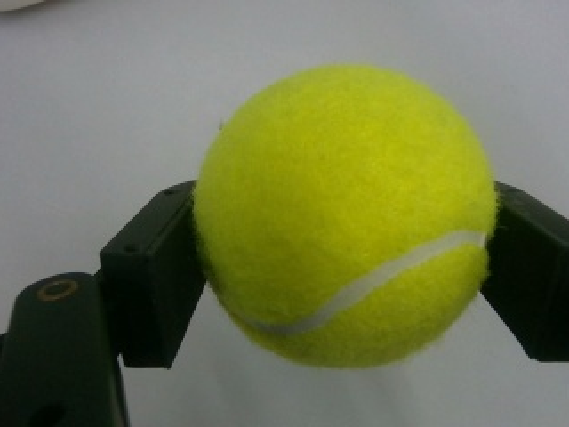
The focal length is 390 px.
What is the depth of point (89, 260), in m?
0.16
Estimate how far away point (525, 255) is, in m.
0.08
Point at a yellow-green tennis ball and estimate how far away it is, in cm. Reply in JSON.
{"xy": [344, 191], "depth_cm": 6.8}
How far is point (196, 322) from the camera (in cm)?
16.0
